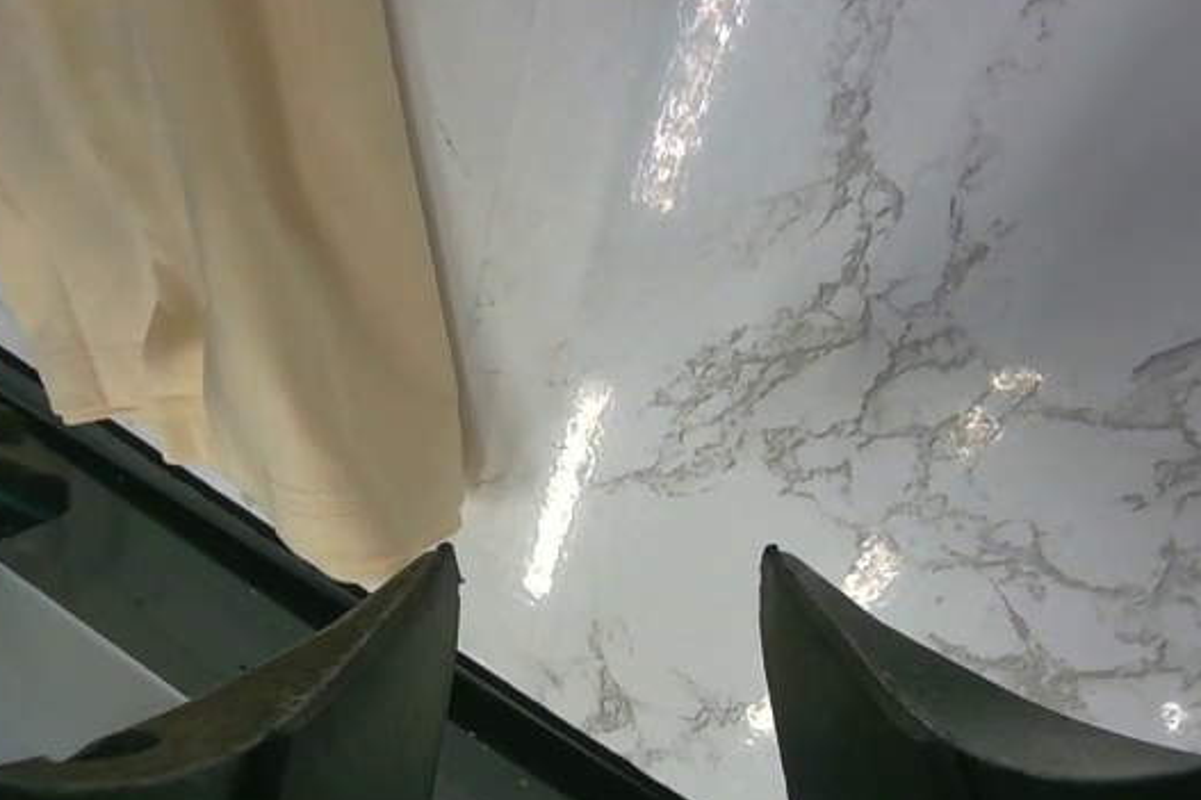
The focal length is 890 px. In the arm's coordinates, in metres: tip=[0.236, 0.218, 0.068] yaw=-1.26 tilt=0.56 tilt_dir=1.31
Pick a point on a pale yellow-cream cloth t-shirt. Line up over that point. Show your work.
Pale yellow-cream cloth t-shirt: pixel (249, 172)
Spot straight below the gripper: (732, 416)
Offset right in the picture ≈ -0.103 m
Offset up in the picture ≈ 0.046 m
Picture right, in the arm's axes = (cos(yaw), sin(yaw)) = (cos(-1.26), sin(-1.26)) = (0.306, -0.952)
Picture up, in the arm's axes = (-sin(yaw), cos(yaw)) = (0.952, 0.306)
Move = offset right × picture right + offset up × picture up = -0.103 × (0.306, -0.952) + 0.046 × (0.952, 0.306) = (0.012, 0.112) m
Goal = tip + move = (0.236, 0.218) + (0.012, 0.112) = (0.248, 0.330) m
Length of the move = √(0.012² + 0.112²) = 0.113 m
Lined up to begin with (within 0.02 m)? 0.113 ≥ 0.02, so no
